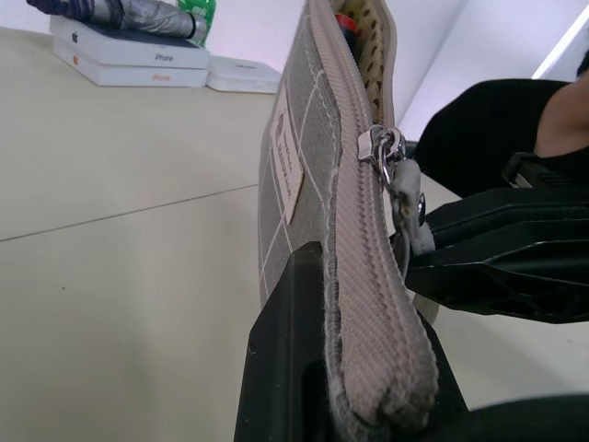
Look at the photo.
<question>What depth would a depth sensor at the camera report for pixel (520, 292)? A rough figure will do. Tell me briefly.</question>
<answer>9 centimetres, roughly.</answer>
<question>Find the depth of pixel (121, 52). A rough figure will do. Answer in a sentence.</question>
<answer>That's 43 centimetres.</answer>
<question>Which of pixel (305, 326) and pixel (36, 35) is at the front, depth-wise? Answer in a sentence.</question>
<answer>Pixel (305, 326) is the nearer one.</answer>
<question>Give me the range from the camera to pixel (277, 162). A rough figure will do. Tell me briefly.</question>
<answer>14 centimetres from the camera.</answer>
